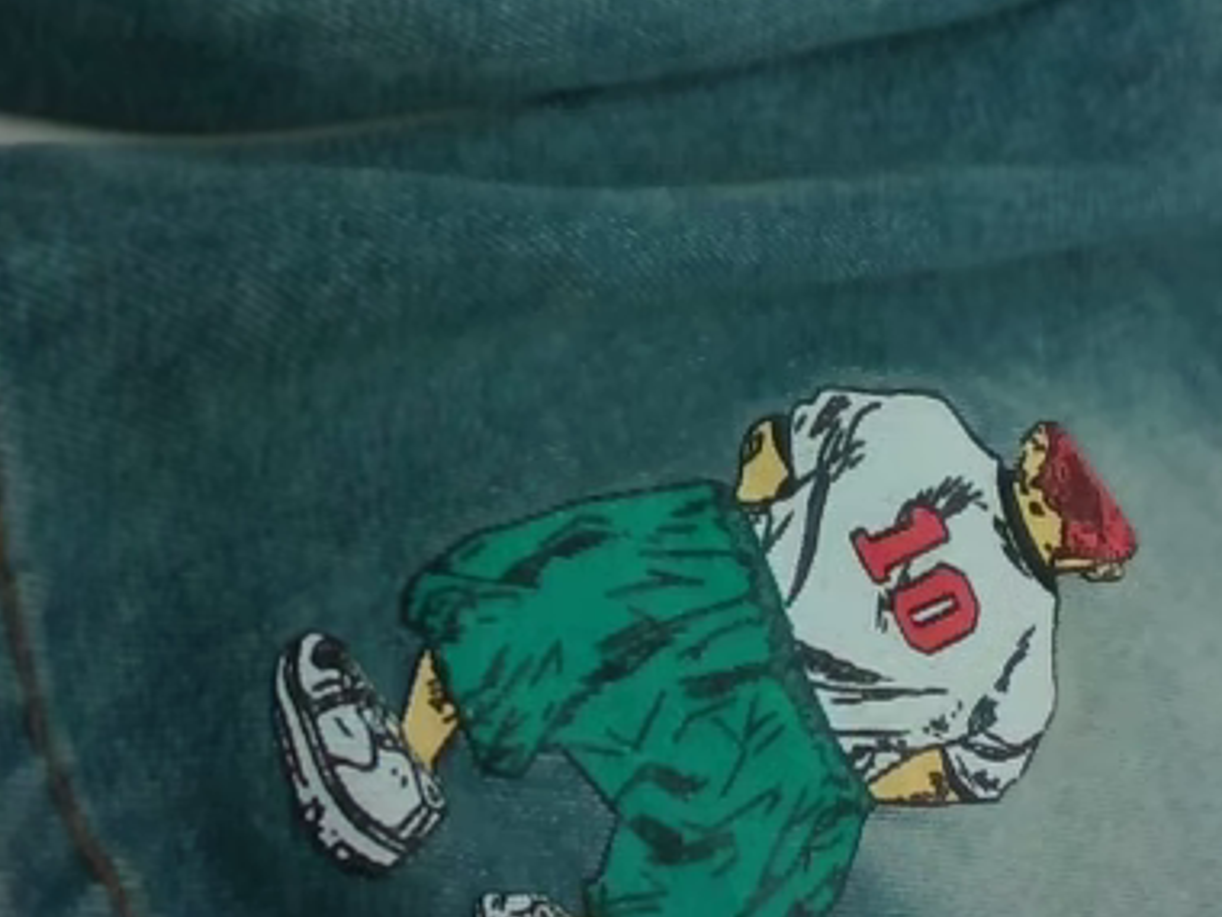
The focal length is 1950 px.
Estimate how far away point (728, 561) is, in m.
0.245
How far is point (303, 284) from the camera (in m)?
0.196
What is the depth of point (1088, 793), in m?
0.275
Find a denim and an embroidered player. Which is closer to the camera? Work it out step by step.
Denim: pixel (1091, 91), depth ≈ 29.5 cm
Embroidered player: pixel (815, 645), depth ≈ 25.0 cm
Comparison: 25.0 < 29.5
Closer: embroidered player
